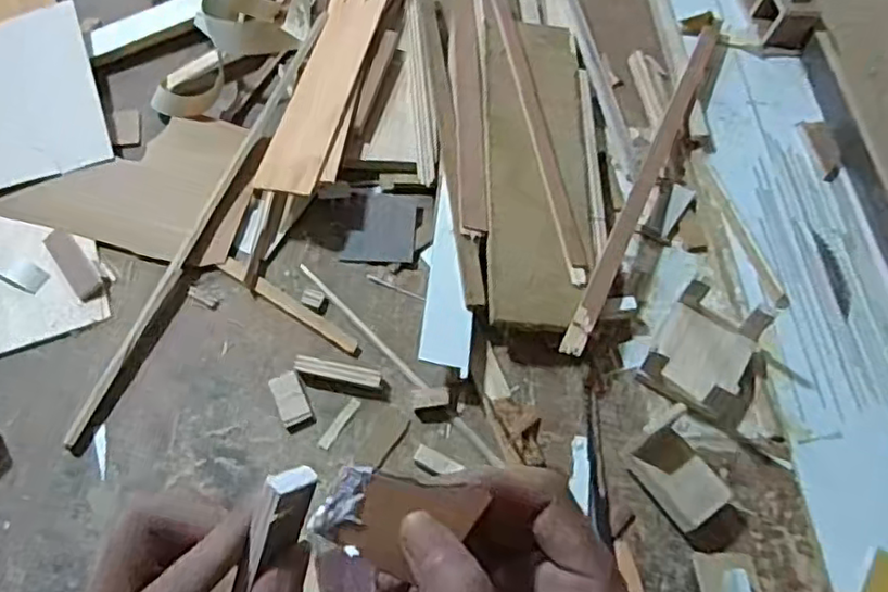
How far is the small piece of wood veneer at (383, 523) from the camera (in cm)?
23.5
